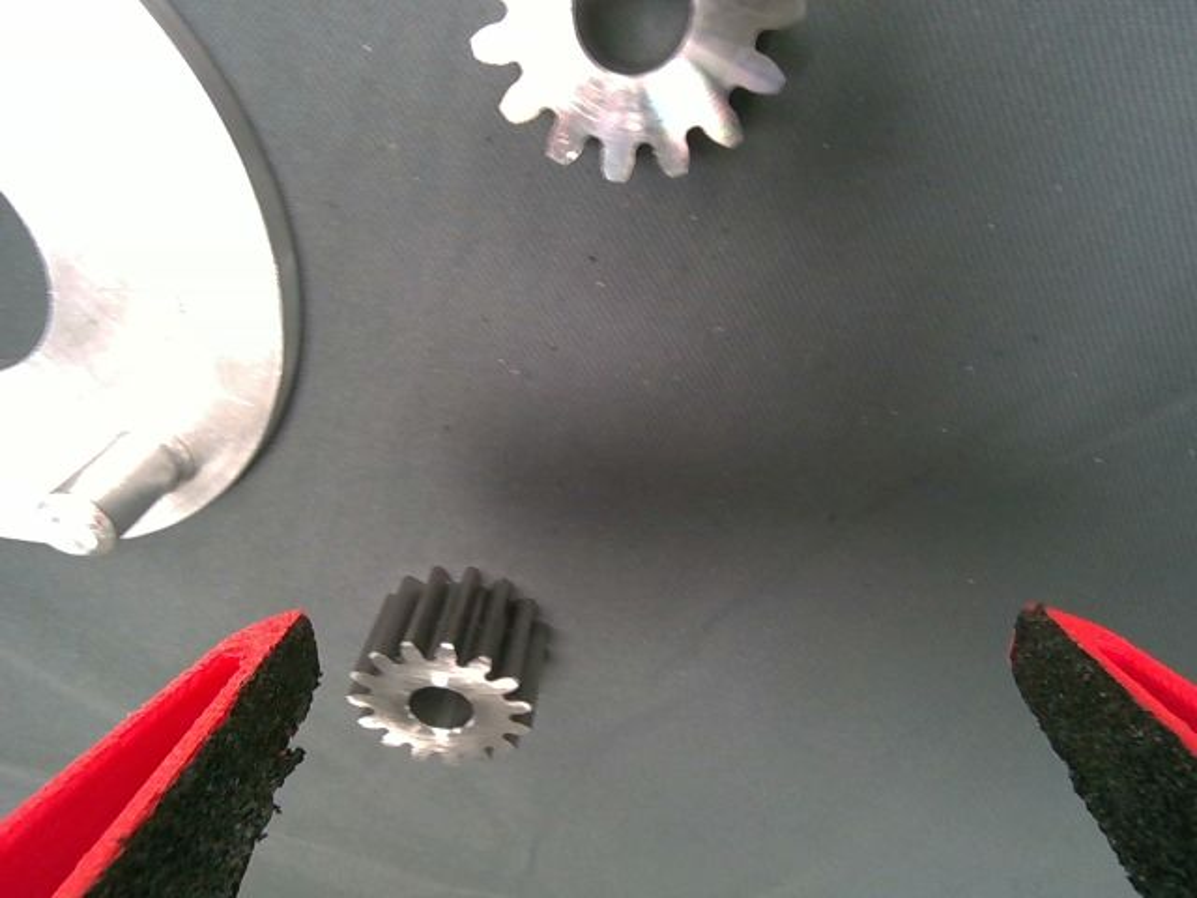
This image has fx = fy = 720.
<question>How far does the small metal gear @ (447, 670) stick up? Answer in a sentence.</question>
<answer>The small metal gear @ (447, 670) rises 24 mm from the table.</answer>
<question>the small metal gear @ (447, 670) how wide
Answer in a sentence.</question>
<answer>The real width of the small metal gear @ (447, 670) is roughly 39 mm.</answer>
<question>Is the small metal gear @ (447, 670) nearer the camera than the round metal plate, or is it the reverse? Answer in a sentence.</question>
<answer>From the camera's viewpoint, the closer of the small metal gear @ (447, 670) and the round metal plate is the round metal plate.</answer>
